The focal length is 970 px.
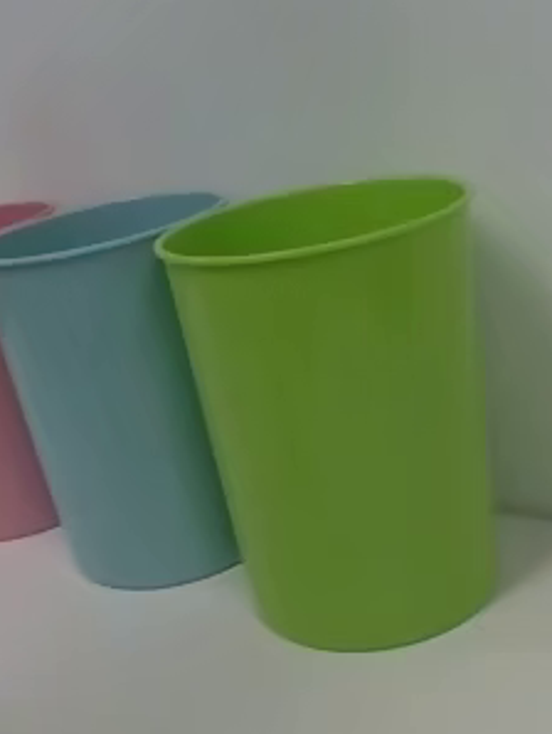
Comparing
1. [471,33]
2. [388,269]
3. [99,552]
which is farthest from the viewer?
[99,552]

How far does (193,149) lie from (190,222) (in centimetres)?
13.5

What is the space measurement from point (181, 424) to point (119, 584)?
12.2cm

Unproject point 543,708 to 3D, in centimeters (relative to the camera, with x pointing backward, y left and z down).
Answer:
(-44.5, -12.7, 16.2)

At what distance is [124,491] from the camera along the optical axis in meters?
0.59

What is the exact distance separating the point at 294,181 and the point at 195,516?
222 mm

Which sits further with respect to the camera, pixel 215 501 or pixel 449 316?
pixel 215 501

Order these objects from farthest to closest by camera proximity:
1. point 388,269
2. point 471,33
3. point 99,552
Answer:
point 99,552 → point 471,33 → point 388,269

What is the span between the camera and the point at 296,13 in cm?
58.9

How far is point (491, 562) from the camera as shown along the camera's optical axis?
53.8cm

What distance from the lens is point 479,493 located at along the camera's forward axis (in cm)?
51.8

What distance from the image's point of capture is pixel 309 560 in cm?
50.3

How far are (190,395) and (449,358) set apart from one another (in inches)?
6.75

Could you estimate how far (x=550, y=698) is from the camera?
45.2cm

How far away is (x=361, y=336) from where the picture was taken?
452 millimetres

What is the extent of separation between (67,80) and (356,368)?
0.38 metres

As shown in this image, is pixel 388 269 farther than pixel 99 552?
No

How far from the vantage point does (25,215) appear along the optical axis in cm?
77.8

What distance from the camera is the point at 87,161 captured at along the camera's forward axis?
73.7cm

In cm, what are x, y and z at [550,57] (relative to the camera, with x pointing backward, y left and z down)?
(-51.3, -14.1, -15.8)

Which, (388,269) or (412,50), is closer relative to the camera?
(388,269)

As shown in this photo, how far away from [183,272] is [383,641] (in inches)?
8.67

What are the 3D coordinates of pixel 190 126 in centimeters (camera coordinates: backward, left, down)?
(-66.7, 5.7, -15.9)
